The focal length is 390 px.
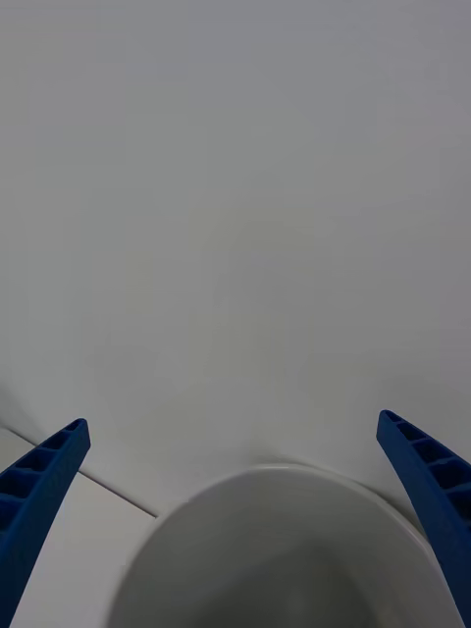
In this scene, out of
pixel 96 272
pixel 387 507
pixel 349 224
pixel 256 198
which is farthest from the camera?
pixel 96 272

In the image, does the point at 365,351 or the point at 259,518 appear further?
the point at 259,518

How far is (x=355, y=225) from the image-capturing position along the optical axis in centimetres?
20.0

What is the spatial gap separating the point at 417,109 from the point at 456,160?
0.028 meters

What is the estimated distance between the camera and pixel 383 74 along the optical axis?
0.547 ft

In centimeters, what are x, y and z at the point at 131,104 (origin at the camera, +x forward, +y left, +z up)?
(24.0, 6.2, 13.3)

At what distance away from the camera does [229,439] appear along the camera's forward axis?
0.340m

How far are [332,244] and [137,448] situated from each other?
1.117ft

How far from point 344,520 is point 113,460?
0.318 metres

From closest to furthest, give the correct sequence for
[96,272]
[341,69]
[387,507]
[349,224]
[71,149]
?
1. [341,69]
2. [349,224]
3. [387,507]
4. [71,149]
5. [96,272]

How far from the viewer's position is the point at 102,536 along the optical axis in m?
0.516

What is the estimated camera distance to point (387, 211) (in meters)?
0.189

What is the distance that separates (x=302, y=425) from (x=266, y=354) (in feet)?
0.199

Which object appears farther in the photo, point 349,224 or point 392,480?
point 392,480

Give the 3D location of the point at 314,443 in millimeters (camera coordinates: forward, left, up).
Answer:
(284, -61, -93)

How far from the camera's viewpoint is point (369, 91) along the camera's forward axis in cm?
17.2

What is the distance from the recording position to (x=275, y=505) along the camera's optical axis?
12.03 inches

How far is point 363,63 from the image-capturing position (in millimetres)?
169

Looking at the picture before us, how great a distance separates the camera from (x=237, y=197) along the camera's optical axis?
9.05 inches

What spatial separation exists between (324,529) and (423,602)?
0.081m

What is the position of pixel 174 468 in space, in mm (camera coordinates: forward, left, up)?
(417, 62, -164)

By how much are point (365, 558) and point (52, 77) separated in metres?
0.412

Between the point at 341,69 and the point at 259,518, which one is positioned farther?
the point at 259,518
